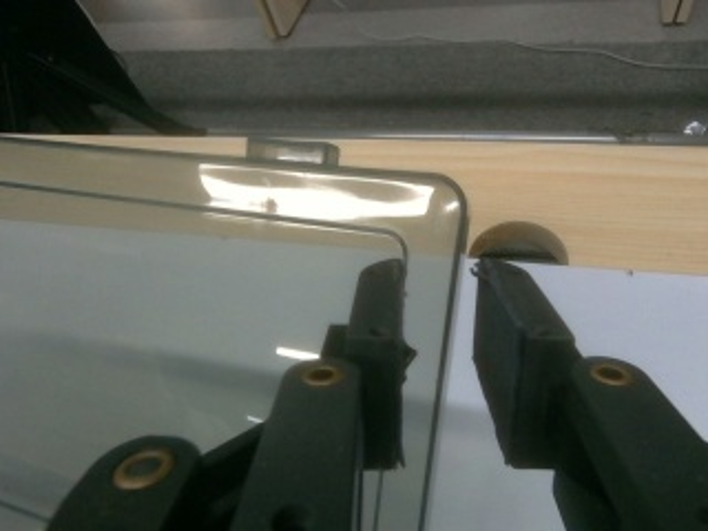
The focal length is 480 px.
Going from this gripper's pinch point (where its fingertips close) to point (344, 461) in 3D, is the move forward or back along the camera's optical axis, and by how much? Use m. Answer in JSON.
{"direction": "back", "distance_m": 0.057}

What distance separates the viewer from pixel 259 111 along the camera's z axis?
4.834ft

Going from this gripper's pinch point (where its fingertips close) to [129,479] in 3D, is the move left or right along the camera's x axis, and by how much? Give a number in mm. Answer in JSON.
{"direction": "left", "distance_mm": 45}

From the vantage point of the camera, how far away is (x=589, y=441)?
0.058m

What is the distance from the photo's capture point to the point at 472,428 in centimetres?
18.2

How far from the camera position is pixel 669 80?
1.161 meters

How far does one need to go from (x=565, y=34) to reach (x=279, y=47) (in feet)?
2.997

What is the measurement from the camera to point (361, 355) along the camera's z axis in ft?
0.242

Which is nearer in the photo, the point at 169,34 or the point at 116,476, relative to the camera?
the point at 116,476

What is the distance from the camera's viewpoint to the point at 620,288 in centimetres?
19.6

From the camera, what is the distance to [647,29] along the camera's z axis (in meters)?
1.288

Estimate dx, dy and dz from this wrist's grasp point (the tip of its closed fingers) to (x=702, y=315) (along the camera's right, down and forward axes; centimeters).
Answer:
(12.1, 1.4, 7.0)

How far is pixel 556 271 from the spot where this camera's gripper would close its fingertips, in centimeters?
12.0

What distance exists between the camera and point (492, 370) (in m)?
0.085

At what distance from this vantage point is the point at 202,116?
5.037 feet

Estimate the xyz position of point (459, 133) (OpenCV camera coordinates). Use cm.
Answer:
(27.5, -34.4, 123.4)

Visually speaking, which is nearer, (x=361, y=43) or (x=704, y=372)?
(x=704, y=372)

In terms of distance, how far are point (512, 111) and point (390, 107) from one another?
1.101 ft

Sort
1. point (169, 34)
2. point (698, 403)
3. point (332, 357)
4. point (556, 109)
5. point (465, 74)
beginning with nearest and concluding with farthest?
point (332, 357) → point (698, 403) → point (556, 109) → point (465, 74) → point (169, 34)

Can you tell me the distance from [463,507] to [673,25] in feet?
5.225

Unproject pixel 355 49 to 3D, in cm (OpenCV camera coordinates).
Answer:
(0.6, -69.0, 154.0)

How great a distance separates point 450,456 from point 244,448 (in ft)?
0.433

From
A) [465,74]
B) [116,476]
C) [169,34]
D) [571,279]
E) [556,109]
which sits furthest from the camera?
[169,34]

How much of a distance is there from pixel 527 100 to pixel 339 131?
515mm

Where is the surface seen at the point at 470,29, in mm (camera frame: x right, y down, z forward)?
(364, -737, 1470)

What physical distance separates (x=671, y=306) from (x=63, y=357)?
0.275 m
